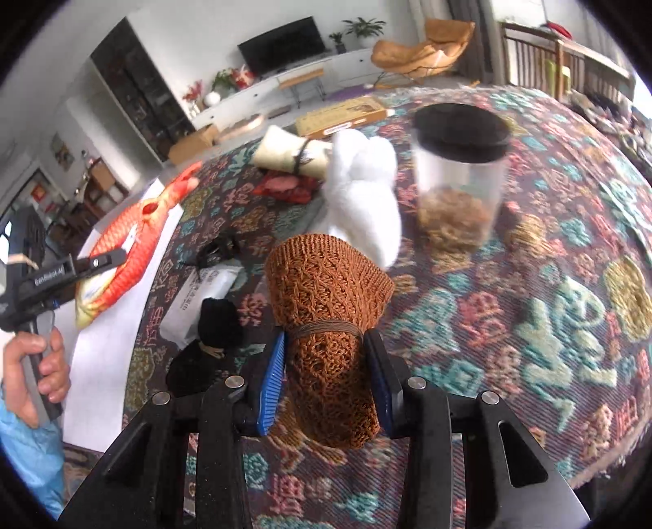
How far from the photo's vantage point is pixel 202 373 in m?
0.211

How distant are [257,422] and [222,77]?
3241 mm

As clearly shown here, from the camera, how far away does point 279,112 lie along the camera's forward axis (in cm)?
227.0

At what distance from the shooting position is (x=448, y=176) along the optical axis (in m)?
0.169

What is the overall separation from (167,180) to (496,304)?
125.79 inches

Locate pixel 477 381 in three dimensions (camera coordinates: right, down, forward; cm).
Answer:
(11.9, 8.5, 15.2)

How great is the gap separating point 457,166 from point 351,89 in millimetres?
2593

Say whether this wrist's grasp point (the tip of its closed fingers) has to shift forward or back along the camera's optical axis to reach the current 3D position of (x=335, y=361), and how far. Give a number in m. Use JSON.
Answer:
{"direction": "back", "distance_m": 0.029}

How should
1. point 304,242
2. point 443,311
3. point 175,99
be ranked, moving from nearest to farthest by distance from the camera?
1. point 304,242
2. point 443,311
3. point 175,99

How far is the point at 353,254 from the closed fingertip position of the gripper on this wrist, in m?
0.052

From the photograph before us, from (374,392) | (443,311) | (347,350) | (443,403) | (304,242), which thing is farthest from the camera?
(443,311)

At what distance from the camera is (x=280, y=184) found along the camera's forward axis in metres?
0.334

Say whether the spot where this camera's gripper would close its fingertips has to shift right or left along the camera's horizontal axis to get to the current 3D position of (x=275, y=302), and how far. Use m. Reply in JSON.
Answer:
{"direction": "left", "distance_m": 0.026}

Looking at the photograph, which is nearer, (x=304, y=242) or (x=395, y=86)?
(x=304, y=242)

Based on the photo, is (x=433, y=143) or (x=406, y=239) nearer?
(x=433, y=143)

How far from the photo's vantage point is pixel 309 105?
6.945 ft

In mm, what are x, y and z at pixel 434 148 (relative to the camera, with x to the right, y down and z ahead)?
(82, -89, 157)

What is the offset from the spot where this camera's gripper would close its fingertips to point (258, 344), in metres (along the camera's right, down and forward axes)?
(-0.065, 0.039, 0.110)

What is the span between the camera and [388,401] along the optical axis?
0.069 meters

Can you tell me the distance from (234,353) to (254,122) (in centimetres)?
262.6

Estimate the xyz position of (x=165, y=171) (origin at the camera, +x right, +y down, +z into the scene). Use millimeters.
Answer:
(-2090, -1302, 2692)

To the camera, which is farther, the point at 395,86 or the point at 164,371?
the point at 395,86

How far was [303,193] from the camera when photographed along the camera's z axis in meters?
0.334

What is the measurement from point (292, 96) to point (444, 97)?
2.438 meters

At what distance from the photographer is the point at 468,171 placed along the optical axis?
153 millimetres

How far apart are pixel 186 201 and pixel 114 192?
427.3 cm

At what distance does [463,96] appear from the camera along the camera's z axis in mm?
408
